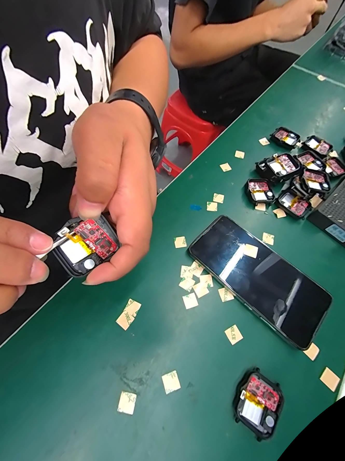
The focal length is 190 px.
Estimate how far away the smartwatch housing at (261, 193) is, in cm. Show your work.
Edges: (245, 193), (273, 193)
Real size parallel to the image plane ~ 4.4 cm
Apparent size = 273 - 245 = 28 px
Distance from the camera = focal length * real size / apparent size = 190 * 4.4 / 28 = 29.9 cm
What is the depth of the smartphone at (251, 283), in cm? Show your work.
Edges: (203, 231), (319, 326)
Real size parallel to the image plane ~ 18.6 cm
Apparent size = sqrt((319 - 203)**2 + (326 - 231)**2) = 150 px
Distance from the camera = focal length * real size / apparent size = 190 * 18.6 / 150 = 23.6 cm
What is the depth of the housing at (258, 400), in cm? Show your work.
Edges: (257, 368), (257, 441)
Real size parallel to the image plane ~ 7.0 cm
Apparent size = 441 - 368 = 73 px
Distance from the camera = focal length * real size / apparent size = 190 * 7.0 / 73 = 18.2 cm
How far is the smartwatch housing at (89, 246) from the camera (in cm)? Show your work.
Edges: (59, 262), (111, 225)
Real size parallel to the image plane ~ 4.6 cm
Apparent size = sqrt((111 - 59)**2 + (262 - 225)**2) = 64 px
Distance from the camera = focal length * real size / apparent size = 190 * 4.6 / 64 = 13.7 cm
